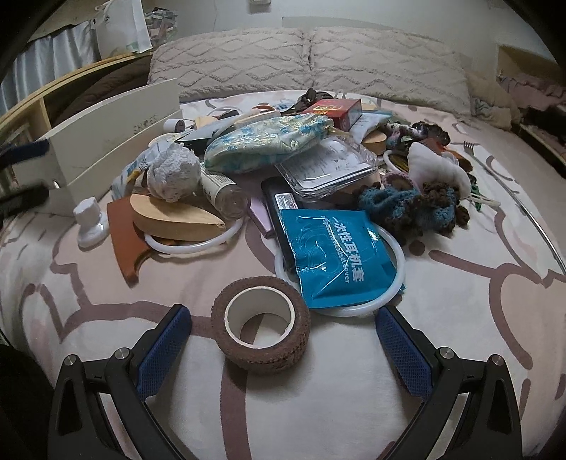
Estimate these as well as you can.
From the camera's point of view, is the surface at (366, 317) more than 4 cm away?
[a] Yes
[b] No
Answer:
a
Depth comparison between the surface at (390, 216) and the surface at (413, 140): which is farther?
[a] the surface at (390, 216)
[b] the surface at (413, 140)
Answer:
b
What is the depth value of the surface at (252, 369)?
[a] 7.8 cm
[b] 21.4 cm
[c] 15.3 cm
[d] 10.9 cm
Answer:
a
